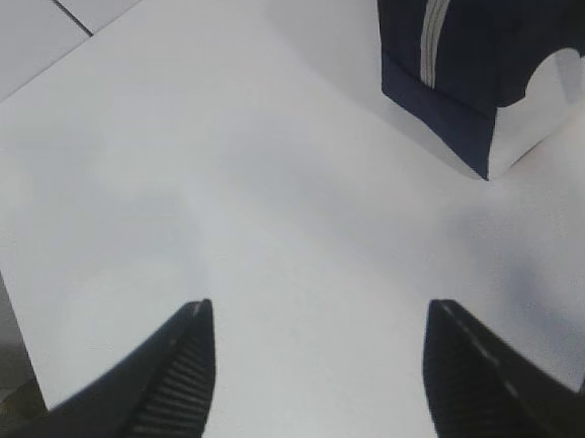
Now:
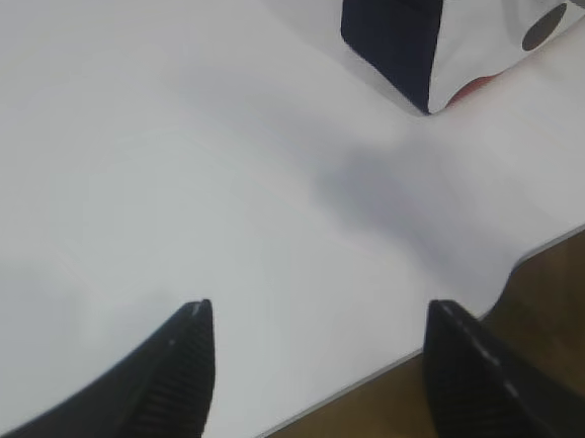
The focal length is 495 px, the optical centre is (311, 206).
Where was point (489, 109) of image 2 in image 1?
[557, 159]
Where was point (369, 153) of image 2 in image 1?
[430, 234]
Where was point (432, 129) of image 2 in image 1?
[495, 195]
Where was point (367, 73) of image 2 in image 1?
[416, 128]
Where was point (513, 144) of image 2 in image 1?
out of view
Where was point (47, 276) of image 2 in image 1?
hidden
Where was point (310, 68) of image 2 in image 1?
[355, 131]
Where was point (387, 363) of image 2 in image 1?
out of view
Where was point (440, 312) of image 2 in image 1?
on the gripper
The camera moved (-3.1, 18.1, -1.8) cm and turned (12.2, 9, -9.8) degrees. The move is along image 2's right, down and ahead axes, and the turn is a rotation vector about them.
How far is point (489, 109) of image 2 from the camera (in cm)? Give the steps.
Same point in image 1: (557, 159)
Lens distortion: small
Corrected for the turn = (557, 159) rotated by (-12.2, -9, 9.8) degrees = (464, 298)
Shift in y = 298 - 109 = 189 px
Pixels from centre = 298 - 206 = 92 px
Depth = (focal length * move down - pixels from centre * move ahead) / shift = (495 * 18.1 - 92 * (-1.8)) / 189 = (8959.5 - (-165.6)) / 189 = 9125.1 / 189 = 48.3 cm
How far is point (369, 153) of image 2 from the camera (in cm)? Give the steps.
Same point in image 1: (430, 234)
Lens distortion: small
Corrected for the turn = (430, 234) rotated by (-12.2, -9, 9.8) degrees = (338, 354)
Shift in y = 354 - 153 = 201 px
Pixels from centre = 354 - 206 = 148 px
Depth = (focal length * move down - pixels from centre * move ahead) / shift = (495 * 18.1 - 148 * (-1.8)) / 201 = (8959.5 - (-266.4)) / 201 = 9225.9 / 201 = 45.9 cm
